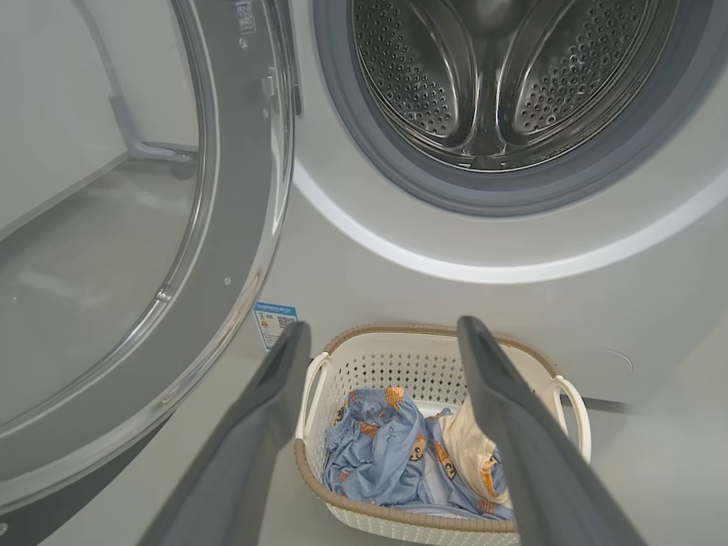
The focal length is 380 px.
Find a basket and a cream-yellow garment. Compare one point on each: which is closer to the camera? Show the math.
Basket: pixel (381, 355), depth ≈ 51.1 cm
Cream-yellow garment: pixel (470, 448), depth ≈ 41.5 cm
Comparison: 41.5 < 51.1
Closer to the camera: cream-yellow garment
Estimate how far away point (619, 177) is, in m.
0.36
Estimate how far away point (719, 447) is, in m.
0.52
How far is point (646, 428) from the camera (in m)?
0.54
